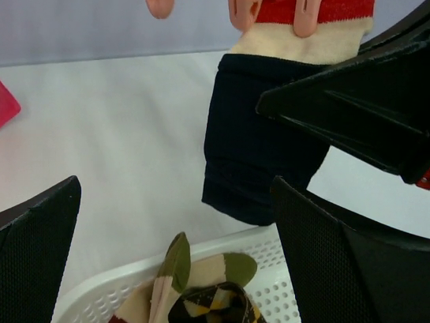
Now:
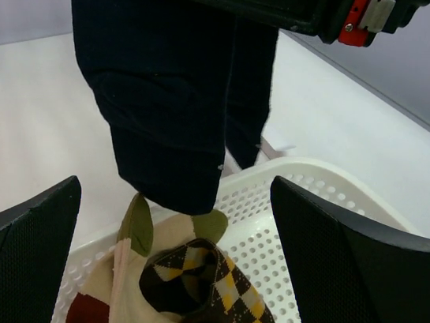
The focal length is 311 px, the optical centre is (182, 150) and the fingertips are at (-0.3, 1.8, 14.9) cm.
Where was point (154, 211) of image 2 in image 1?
[193, 250]
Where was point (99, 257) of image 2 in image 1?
[137, 285]
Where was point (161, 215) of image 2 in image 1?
[198, 255]
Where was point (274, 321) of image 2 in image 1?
out of view
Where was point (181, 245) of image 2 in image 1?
[211, 285]
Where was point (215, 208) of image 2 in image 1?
[247, 253]
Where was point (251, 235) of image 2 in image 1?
[276, 283]
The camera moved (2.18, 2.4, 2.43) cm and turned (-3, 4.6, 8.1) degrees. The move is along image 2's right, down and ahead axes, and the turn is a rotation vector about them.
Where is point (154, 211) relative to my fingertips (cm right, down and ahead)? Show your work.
Match in image 1: (193, 250)
Lens distortion: small
Without the rotation = (193, 250) rotated by (3, -4.6, -8.1) degrees = (181, 231)
Disparity in x = 181 - 154 = 27 px
Pixels from centre = 181 - 182 = -1 px
Depth = (focal length * move right - pixels from centre * move ahead) / disparity = (311 * 2.18 - (-1) * 2.43) / 27 = (677.98 - (-2.43)) / 27 = 680.41 / 27 = 25.2 cm
Right of the camera = (x - centre x) * depth / focal length = (154 - 182) * 25.2 / 311 = -2.3 cm
Down from the camera = (y - centre y) * depth / focal length = (211 - 150) * 25.2 / 311 = 4.9 cm
Offset = (right, down, depth) - fingertips = (-2.3, 4.9, 25.2) - (-0.3, 1.8, 14.9) = (-2.0, 3.1, 10.3) cm
Between the fingers? no
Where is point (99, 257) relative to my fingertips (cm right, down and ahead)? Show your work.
Match in image 1: (137, 285)
Lens distortion: small
Without the rotation = (137, 285) rotated by (3, -4.6, -8.1) degrees = (131, 274)
Disparity in x = 131 - 99 = 32 px
Pixels from centre = 131 - 182 = -51 px
Depth = (focal length * move right - pixels from centre * move ahead) / disparity = (311 * 2.18 - (-51) * 2.43) / 32 = (677.98 - (-123.93)) / 32 = 801.91 / 32 = 25.1 cm
Right of the camera = (x - centre x) * depth / focal length = (99 - 182) * 25.1 / 311 = -6.7 cm
Down from the camera = (y - centre y) * depth / focal length = (257 - 150) * 25.1 / 311 = 8.6 cm
Offset = (right, down, depth) - fingertips = (-6.7, 8.6, 25.1) - (-0.3, 1.8, 14.9) = (-6.4, 6.8, 10.2) cm
Between the fingers? no
